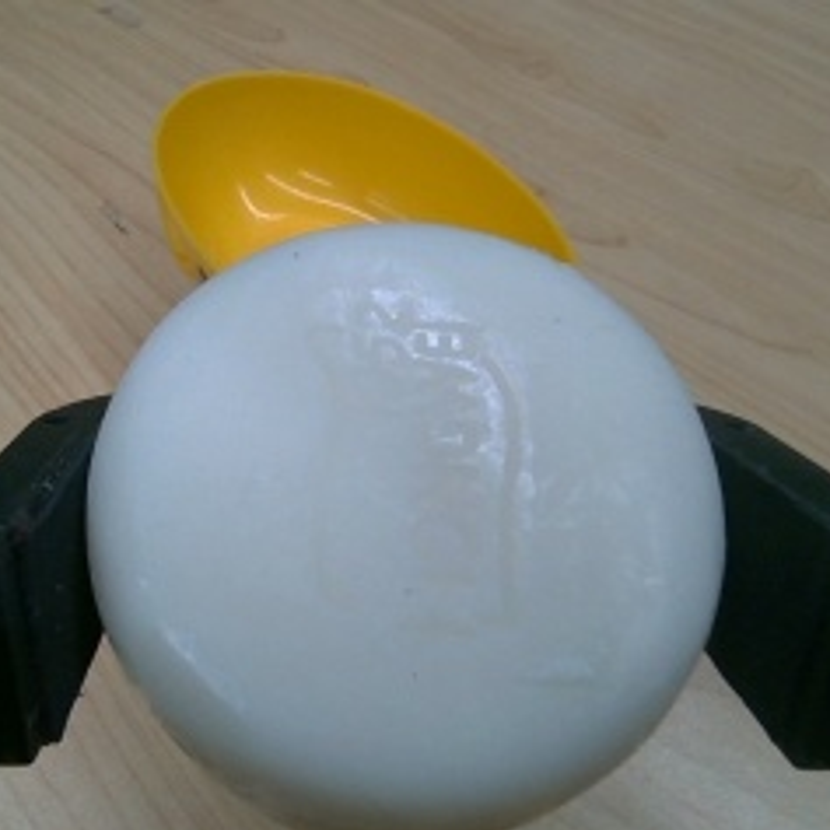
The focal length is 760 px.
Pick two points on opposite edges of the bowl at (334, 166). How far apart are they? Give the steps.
Real size: about 8.6 cm
Edges: (156, 176), (499, 162)
Size in the image = sqrt((499 - 156)^2 + (176 - 162)^2) = 343 px
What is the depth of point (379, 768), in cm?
6.6
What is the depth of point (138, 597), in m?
0.073
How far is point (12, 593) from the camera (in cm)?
6.9
